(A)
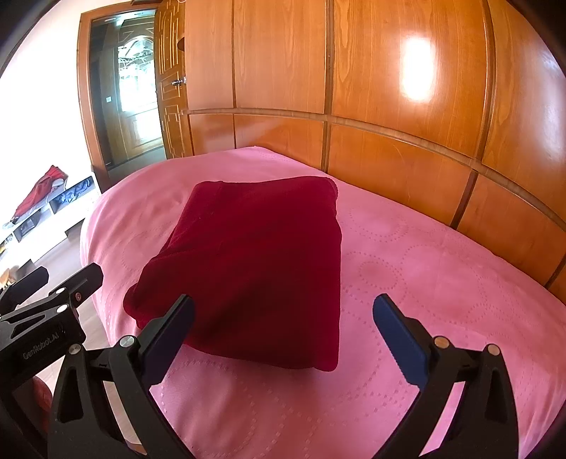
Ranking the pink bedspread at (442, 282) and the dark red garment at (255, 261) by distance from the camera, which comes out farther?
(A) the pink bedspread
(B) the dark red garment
(A) the pink bedspread
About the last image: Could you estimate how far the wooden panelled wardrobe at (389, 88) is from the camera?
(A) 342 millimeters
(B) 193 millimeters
(A) 342 millimeters
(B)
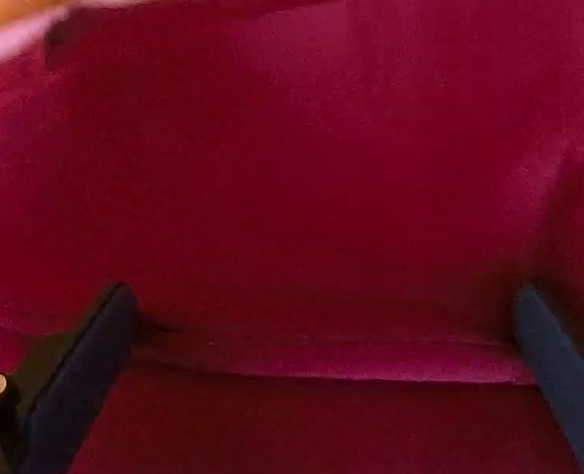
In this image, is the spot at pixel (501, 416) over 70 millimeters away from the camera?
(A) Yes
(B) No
(A) Yes
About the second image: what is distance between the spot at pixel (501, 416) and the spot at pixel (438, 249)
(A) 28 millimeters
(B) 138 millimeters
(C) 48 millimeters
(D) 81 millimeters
(C) 48 millimeters
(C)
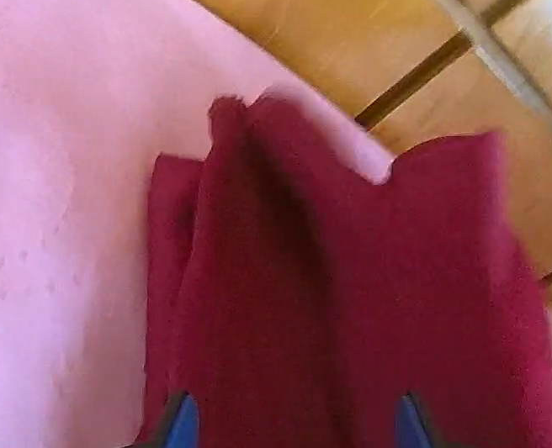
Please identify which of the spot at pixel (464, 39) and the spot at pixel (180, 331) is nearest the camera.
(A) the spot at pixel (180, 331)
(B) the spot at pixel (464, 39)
(A) the spot at pixel (180, 331)
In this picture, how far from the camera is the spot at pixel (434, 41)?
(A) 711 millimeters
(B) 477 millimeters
(B) 477 millimeters
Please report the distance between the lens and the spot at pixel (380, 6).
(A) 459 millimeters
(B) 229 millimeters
(A) 459 millimeters
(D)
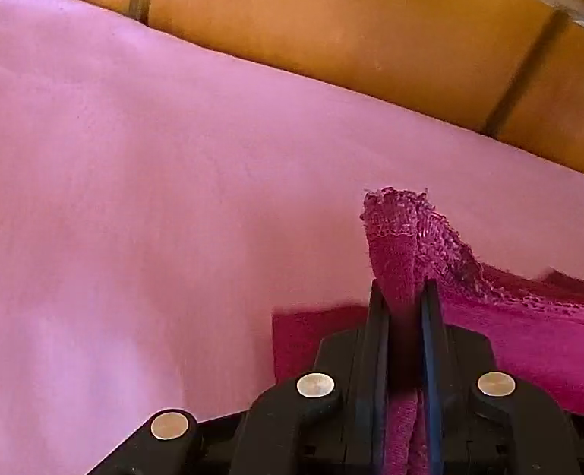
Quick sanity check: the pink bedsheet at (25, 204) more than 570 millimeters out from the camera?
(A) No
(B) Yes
(A) No
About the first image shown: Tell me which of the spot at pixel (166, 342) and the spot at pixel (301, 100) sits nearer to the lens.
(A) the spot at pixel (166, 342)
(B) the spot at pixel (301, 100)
(A) the spot at pixel (166, 342)
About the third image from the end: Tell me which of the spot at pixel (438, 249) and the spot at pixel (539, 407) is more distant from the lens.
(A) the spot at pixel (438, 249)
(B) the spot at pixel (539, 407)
(A) the spot at pixel (438, 249)
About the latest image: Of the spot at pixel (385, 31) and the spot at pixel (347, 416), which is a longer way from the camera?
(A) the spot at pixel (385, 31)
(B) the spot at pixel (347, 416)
(A) the spot at pixel (385, 31)
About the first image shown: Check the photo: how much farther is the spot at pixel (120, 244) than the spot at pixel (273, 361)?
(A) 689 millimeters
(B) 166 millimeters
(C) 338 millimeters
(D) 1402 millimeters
(B) 166 millimeters
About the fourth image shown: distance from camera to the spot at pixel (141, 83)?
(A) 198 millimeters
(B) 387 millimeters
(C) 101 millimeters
(B) 387 millimeters
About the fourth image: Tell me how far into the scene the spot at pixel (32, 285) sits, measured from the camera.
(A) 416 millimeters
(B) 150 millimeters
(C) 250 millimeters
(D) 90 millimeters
(C) 250 millimeters
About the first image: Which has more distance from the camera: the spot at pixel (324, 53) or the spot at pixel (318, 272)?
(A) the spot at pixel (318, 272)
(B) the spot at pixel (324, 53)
(B) the spot at pixel (324, 53)
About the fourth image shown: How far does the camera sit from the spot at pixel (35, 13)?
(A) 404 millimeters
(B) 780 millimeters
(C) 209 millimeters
(A) 404 millimeters
